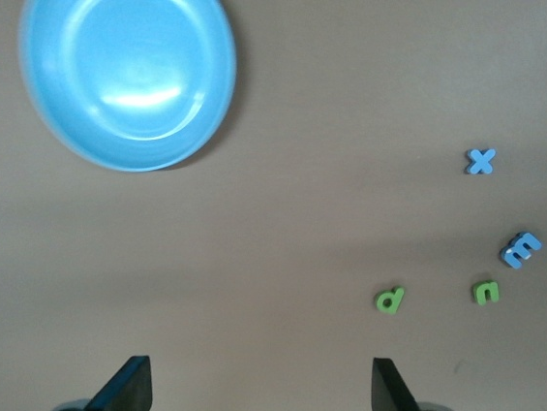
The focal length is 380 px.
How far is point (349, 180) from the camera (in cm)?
38.8
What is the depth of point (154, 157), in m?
0.371
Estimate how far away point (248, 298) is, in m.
0.427
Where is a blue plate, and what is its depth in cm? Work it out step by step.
Position in the image: (130, 78)
Edges: (27, 85), (233, 85)
Size in pixels = 233 − 27 = 206 px
Physical size ≈ 19.8 cm
Depth = focal length × physical size / size in pixels = 380 × 19.8 / 206 = 36.5 cm
